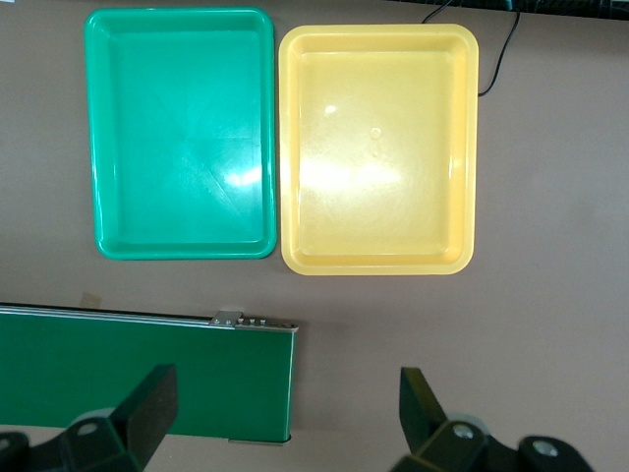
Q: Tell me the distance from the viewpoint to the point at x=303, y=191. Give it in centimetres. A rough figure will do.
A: 54 centimetres
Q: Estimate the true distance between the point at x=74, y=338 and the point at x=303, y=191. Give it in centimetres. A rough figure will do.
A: 36 centimetres
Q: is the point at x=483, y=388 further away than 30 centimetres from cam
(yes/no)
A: yes
